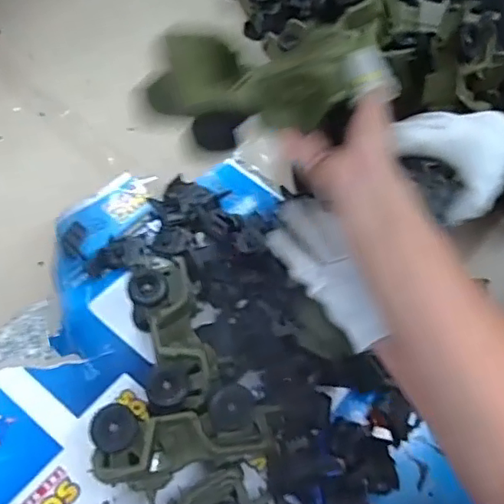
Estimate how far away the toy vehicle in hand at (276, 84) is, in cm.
45.3
